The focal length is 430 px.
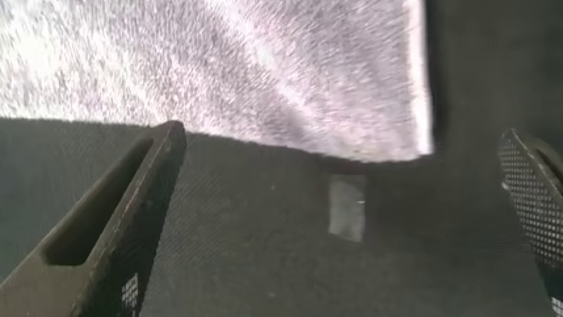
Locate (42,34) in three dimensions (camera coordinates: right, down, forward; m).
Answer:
(-0.094, -0.049, 0.173)

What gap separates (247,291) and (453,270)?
0.314 feet

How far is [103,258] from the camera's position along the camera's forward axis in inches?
3.16

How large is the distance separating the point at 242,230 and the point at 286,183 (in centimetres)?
3.4

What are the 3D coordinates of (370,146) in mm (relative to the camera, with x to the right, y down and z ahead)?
(33, -4, 156)

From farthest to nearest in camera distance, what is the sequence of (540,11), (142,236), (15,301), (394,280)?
(394,280), (540,11), (142,236), (15,301)

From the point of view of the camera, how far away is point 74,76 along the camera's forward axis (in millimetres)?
178

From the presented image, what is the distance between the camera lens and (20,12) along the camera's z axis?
171mm

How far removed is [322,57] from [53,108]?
12.1cm

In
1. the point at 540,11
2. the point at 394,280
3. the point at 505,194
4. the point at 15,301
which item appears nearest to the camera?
the point at 15,301

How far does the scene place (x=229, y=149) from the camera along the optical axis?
0.585 feet

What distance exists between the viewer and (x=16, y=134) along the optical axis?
0.678 ft

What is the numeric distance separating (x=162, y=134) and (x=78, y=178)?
114 mm

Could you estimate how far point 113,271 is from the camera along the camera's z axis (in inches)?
3.24

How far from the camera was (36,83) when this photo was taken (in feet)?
0.607

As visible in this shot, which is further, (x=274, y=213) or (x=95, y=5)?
(x=274, y=213)

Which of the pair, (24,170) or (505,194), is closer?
(505,194)

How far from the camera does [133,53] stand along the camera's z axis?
0.542ft

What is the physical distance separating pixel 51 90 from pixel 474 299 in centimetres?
19.9

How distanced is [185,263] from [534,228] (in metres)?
0.158

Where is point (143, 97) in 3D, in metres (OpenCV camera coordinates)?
(-0.055, -0.024, 0.174)

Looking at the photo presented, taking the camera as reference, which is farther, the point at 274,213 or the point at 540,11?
the point at 274,213

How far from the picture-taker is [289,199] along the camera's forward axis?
7.08 inches
